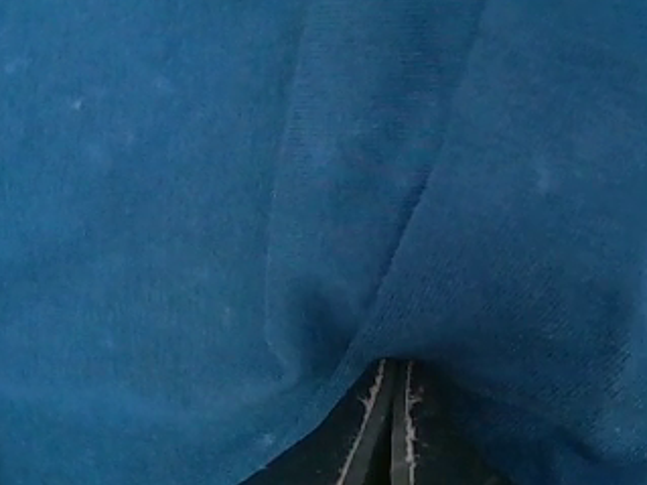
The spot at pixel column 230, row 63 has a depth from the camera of 5.4 inches.
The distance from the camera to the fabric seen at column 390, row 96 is 5.0 inches.
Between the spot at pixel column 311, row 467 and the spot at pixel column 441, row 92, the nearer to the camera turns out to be the spot at pixel column 311, row 467.
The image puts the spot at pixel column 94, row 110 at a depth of 5.9 inches.
